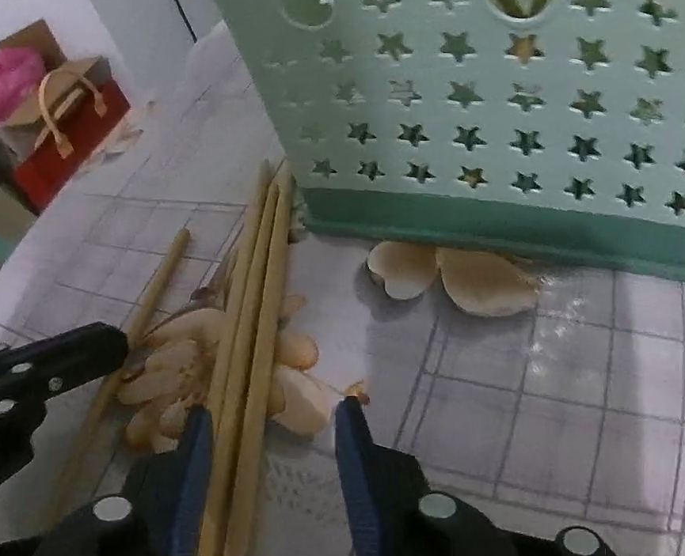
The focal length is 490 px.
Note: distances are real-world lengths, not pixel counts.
Query: How distant is the point at x=511, y=198 from the point at x=451, y=465?
Result: 3.5 in
Query: Depth difference? the point at x=254, y=410 vs. the point at x=451, y=465.
Result: 1.0 in
Query: How distant is the point at x=313, y=410 from the point at x=425, y=197?
Result: 3.3 in
